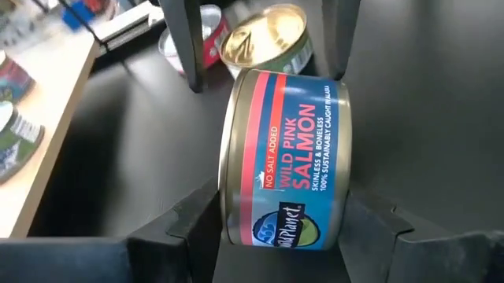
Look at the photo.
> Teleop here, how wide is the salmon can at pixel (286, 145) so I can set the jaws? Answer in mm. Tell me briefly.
The salmon can at pixel (286, 145): about 42 millimetres.
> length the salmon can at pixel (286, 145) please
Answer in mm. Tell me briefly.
I'd guess 64 millimetres.
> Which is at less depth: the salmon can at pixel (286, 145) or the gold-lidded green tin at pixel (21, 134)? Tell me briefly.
The salmon can is closest.
